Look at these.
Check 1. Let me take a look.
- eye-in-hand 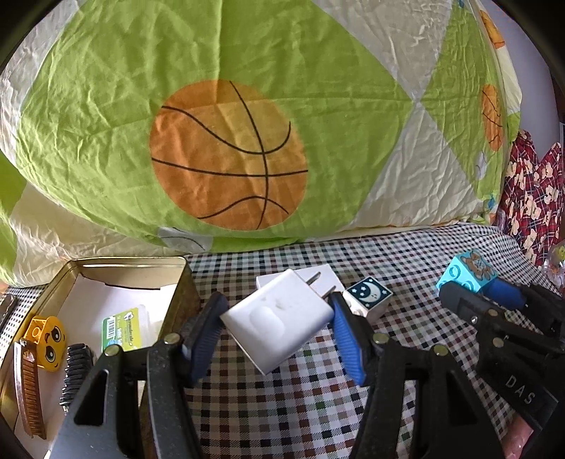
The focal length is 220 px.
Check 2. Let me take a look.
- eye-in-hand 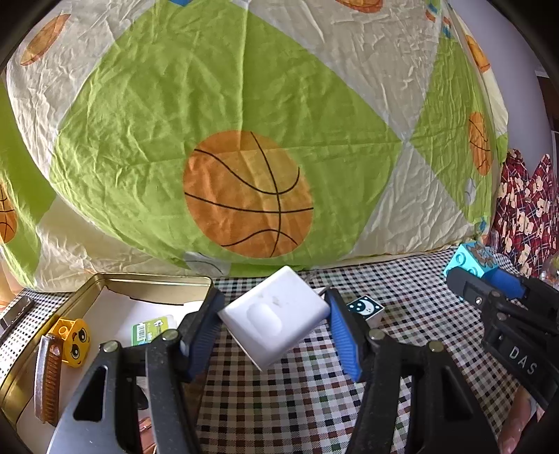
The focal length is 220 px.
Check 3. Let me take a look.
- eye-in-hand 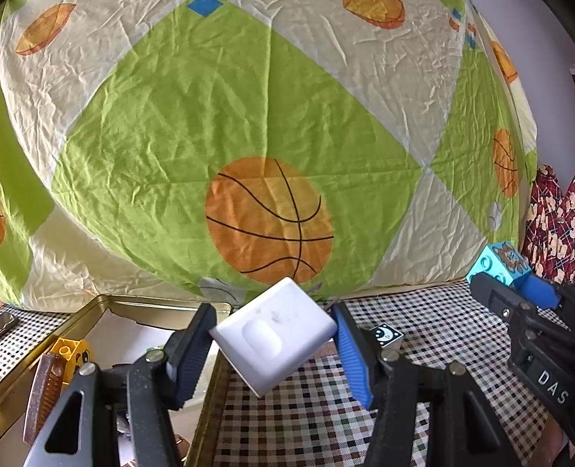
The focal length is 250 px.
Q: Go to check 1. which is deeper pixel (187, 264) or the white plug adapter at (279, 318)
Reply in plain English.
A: That would be pixel (187, 264).
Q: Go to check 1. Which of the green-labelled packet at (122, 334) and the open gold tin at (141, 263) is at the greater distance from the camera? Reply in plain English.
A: The open gold tin lies farther out.
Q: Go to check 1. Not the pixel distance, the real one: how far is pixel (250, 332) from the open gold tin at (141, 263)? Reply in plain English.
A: Straight line: 17.2 centimeters.
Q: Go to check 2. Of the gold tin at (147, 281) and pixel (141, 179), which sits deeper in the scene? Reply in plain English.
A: That would be the gold tin at (147, 281).
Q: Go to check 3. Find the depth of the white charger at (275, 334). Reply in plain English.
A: It's 9.4 centimeters away.
